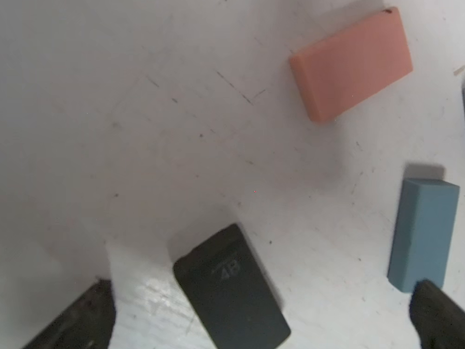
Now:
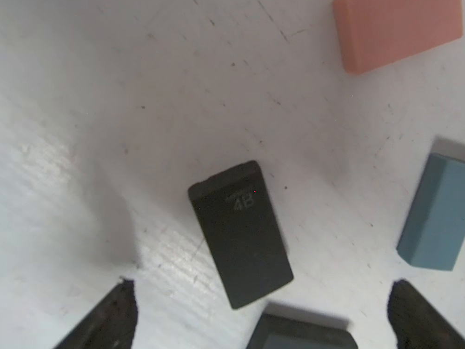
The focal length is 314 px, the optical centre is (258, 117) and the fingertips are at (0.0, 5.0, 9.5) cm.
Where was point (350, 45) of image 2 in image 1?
[311, 97]
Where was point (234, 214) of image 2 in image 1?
[222, 284]
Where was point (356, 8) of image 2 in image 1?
[310, 63]
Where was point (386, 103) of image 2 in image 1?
[354, 141]
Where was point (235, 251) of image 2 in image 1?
[228, 320]
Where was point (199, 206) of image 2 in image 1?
[185, 284]
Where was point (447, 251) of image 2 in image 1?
[434, 268]
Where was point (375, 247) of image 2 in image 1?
[366, 280]
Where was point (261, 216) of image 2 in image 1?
[249, 279]
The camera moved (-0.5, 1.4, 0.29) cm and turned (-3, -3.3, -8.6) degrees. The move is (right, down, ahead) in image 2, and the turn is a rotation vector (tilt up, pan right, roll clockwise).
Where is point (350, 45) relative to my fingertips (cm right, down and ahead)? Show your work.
In image 1: (311, 97)
Lens distortion: small
With the camera's turn undone = (311, 97) rotated by (3, 3.3, 8.6) degrees = (334, 90)
Shift in y = 90 - 45 = 45 px
Pixels from centre = 90 - 117 = -27 px
Depth = (focal length * move down - pixels from centre * move ahead) / shift = (314 * 1.4 - (-27) * 0.29) / 45 = (439.6 - (-7.83)) / 45 = 447.43 / 45 = 9.9 cm
Right of the camera = (x - centre x) * depth / focal length = (350 - 258) * 9.9 / 314 = 2.9 cm
Down from the camera = (y - centre y) * depth / focal length = (45 - 117) * 9.9 / 314 = -2.3 cm
From the fingertips = (right, down, depth) - fingertips = (2.9, -2.3, 9.9) - (0.0, 5.0, 9.5) = (2.9, -7.3, 0.4) cm
Is that point where the fingertips would close? no
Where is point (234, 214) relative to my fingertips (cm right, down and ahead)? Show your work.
In image 1: (222, 284)
Lens distortion: small, but non-square pixels can throw off triangulation
Depth by eye: about 10.5 cm
Right of the camera: about -0.8 cm
Down from the camera: about 3.0 cm
From the fingertips = (right, down, depth) - fingertips = (-0.8, 3.0, 10.5) - (0.0, 5.0, 9.5) = (-0.8, -2.0, 1.0) cm
Is that point where the fingertips would close? no
